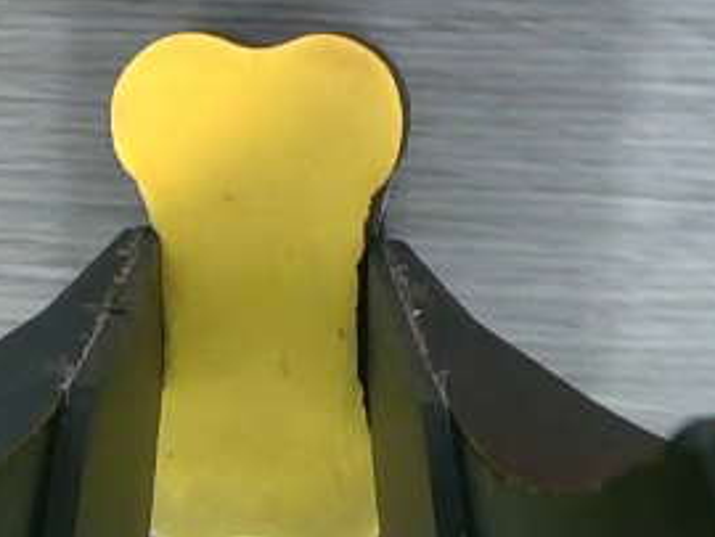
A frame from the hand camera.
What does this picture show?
A close-up view of a yellow piece with a two-lobed, rounded end between two dark gripper jaws, over a grey streaked surface.
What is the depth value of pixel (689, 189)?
0.155 meters
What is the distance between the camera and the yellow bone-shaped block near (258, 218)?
0.134 meters
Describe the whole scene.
Two dark, scuffed jaws reach in from the lower left and lower right, with a flat yellow piece between them. The far end of the piece widens into two rounded lobes, and it has a few small dark marks. Behind it is a grey surface with fine horizontal streaks.
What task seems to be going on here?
Gripping an object
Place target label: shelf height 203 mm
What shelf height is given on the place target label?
203 mm
